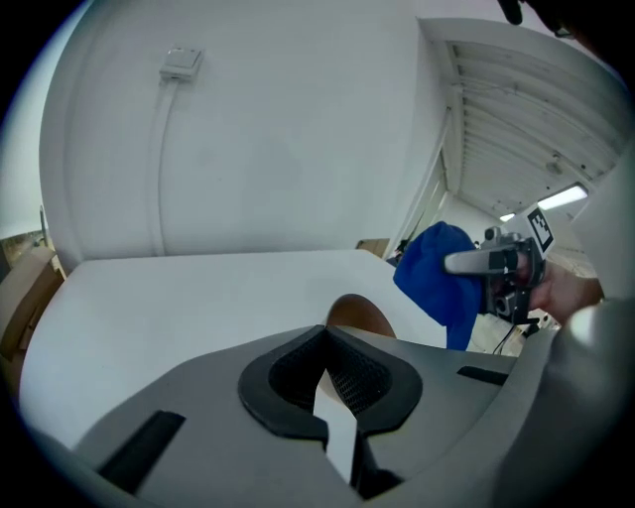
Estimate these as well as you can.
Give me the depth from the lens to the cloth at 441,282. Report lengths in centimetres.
around 15.2 centimetres
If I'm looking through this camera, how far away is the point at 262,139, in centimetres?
around 36.7 centimetres
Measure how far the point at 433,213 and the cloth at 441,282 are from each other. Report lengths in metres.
around 4.645 metres
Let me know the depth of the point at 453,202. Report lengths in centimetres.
around 370.7 centimetres
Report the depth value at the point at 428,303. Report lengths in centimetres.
around 16.4 centimetres
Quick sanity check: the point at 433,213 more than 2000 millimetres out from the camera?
yes
